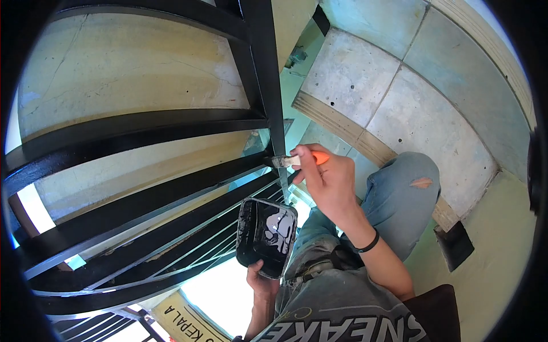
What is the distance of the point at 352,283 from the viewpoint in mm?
266

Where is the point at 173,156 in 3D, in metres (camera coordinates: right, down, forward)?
(-0.140, -0.022, 0.217)

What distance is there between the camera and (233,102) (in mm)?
249

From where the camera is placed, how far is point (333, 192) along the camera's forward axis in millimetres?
234

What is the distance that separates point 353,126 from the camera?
382 millimetres

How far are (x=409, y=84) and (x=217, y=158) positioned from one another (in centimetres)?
45.4

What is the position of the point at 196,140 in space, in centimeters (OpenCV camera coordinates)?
(-11.4, -4.6, 24.1)

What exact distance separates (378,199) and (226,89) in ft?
1.054

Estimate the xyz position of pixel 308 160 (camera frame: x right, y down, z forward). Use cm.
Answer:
(4.7, -1.6, 24.0)

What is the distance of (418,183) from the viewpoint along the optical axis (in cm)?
20.6

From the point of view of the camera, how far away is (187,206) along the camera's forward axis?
0.328 metres

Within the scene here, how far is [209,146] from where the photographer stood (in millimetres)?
277

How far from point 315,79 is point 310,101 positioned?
0.062m

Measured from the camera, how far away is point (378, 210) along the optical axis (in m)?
0.285

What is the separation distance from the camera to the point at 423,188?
0.203m
